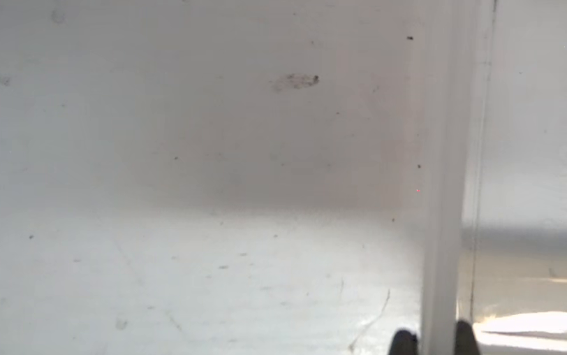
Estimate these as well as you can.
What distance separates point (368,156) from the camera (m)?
0.137 meters
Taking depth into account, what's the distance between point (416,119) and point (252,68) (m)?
0.049 meters
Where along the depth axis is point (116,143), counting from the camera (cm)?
15.1 centimeters
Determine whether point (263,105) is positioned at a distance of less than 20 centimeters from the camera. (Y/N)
Y
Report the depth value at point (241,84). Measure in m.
0.140 meters
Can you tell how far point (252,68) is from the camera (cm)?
13.8 centimeters
